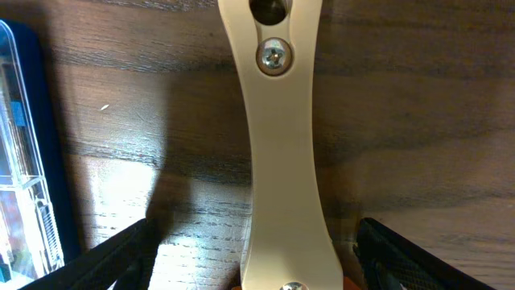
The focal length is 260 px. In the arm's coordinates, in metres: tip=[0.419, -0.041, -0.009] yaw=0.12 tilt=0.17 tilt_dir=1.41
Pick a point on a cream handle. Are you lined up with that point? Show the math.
Cream handle: at (292, 254)
Where the gripper would land: (254, 239)
Gap right in the picture ≈ 0.011 m
Gap up in the picture ≈ 0.005 m (measured parallel to the ground, though from here the point appears below the landing spot)
Picture right, in the arm's axes = (cos(yaw), sin(yaw)) = (cos(0.12), sin(0.12)) = (0.993, 0.120)
Picture up, in the arm's axes = (-sin(yaw), cos(yaw)) = (-0.120, 0.993)
Move = gap right × picture right + gap up × picture up = 0.011 × (0.993, 0.120) + 0.005 × (-0.120, 0.993) = (0.010, 0.006) m
Goal = tip + move = (0.419, -0.041) + (0.010, 0.006) = (0.429, -0.035) m
Distance to move = √(0.010² + 0.006²) = 0.012 m
Lined up (within 0.02 m)? 0.012 < 0.02, so yes
